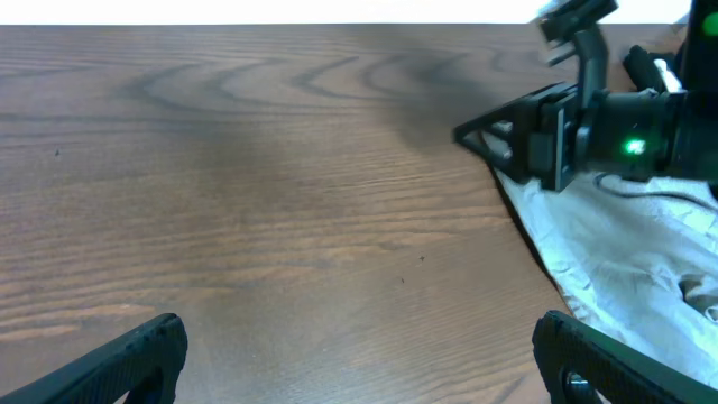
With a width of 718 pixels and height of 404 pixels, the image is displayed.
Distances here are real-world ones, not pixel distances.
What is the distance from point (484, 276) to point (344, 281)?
0.180 metres

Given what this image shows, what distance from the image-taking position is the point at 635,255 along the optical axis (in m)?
0.522

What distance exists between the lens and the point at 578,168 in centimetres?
27.4

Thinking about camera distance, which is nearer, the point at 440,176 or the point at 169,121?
the point at 169,121

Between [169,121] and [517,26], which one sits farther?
[517,26]

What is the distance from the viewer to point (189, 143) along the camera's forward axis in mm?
415

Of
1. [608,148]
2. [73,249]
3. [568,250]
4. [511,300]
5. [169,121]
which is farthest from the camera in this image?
[568,250]

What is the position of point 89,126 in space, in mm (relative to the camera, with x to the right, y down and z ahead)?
(-296, -83, 391)

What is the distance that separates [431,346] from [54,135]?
46.3 cm

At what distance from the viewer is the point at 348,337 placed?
0.386 m

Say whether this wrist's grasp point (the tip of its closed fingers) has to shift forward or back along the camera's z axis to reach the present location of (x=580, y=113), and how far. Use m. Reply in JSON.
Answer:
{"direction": "forward", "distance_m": 0.168}

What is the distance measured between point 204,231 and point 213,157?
8.9 centimetres

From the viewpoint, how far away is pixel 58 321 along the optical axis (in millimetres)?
322

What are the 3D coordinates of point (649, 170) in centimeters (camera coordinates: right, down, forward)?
(19.4, -2.2, 24.3)

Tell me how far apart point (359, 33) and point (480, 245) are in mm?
358

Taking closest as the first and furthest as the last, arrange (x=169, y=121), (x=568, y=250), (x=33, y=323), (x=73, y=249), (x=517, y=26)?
(x=33, y=323) → (x=73, y=249) → (x=169, y=121) → (x=568, y=250) → (x=517, y=26)

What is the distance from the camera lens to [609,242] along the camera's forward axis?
521mm

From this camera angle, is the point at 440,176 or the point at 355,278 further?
the point at 440,176

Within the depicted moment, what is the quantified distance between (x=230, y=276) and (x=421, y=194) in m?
0.251

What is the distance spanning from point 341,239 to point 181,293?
6.88 inches

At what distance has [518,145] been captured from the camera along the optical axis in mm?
284

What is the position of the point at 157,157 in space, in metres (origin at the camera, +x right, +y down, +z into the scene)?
(-0.225, -0.050, 0.399)

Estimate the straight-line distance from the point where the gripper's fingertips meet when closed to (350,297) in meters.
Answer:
0.315

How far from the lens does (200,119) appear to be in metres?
0.430

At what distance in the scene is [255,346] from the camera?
35.9cm

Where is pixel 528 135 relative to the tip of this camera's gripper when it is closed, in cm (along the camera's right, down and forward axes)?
(12.7, -8.5, 17.9)

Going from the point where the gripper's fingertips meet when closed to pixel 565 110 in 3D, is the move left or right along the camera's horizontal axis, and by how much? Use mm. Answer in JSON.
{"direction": "right", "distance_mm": 146}
